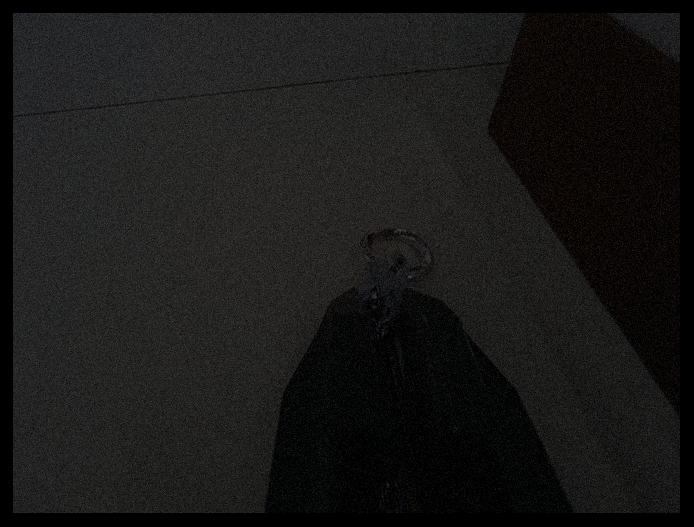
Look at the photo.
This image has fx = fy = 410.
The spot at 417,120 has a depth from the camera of 15.3 cm.
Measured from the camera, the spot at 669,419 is 8.7 cm away.
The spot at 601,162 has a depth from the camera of 10.1 cm.
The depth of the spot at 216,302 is 10.4 cm.
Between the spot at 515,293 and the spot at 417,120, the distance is 7.8 cm.
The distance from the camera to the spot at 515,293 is 10.6 cm.
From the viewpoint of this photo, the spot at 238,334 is 9.8 cm away.
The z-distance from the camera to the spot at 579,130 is 10.6 cm.
